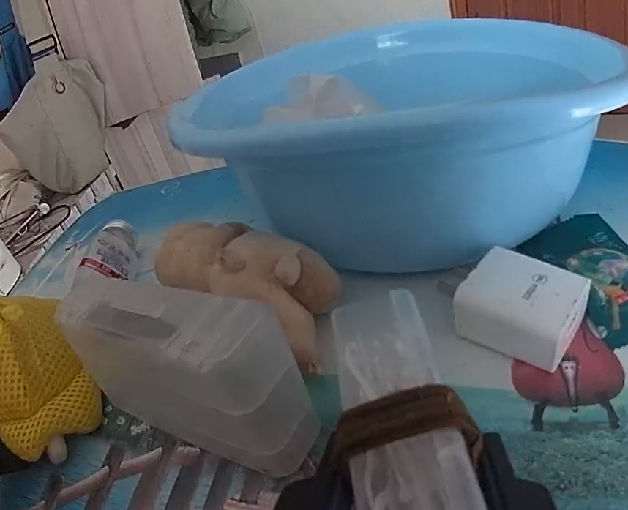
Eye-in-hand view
Q: Please give distance of pixel column 373, row 425 from pixel column 449, row 226.
[1] 6.6 cm
[2] 4.2 cm
[3] 10.5 cm
A: [3] 10.5 cm
Q: Compare the depth of pixel column 373, row 425 and pixel column 557, row 457. Which is farther?
[1] pixel column 557, row 457
[2] pixel column 373, row 425
A: [1] pixel column 557, row 457
Q: Say the depth of pixel column 570, row 441.
[1] 6.3 cm
[2] 3.2 cm
[3] 12.4 cm
A: [3] 12.4 cm
Q: what is distance between pixel column 570, row 441 and pixel column 557, row 457
A: 0.8 cm
Q: i need the depth for pixel column 354, row 469
[1] 9.2 cm
[2] 14.0 cm
[3] 21.1 cm
[4] 6.1 cm
A: [1] 9.2 cm
